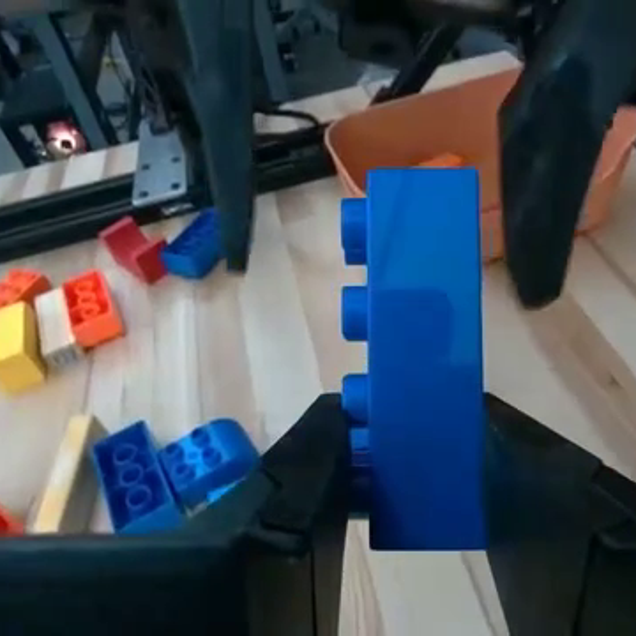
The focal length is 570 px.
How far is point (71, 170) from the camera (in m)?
0.637
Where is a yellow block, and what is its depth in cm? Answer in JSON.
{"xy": [13, 364], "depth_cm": 38.7}
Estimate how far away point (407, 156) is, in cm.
51.0
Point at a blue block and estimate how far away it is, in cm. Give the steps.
Pixel: (416, 396)
Edges: (410, 168), (415, 548)
Size in pixels = √((415 − 410)² + (548 − 168)²) = 380 px
True size ≈ 6.6 cm
Distance = focal length × true size / size in pixels = 570 × 6.6 / 380 = 9.9 cm
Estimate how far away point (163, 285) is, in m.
0.462
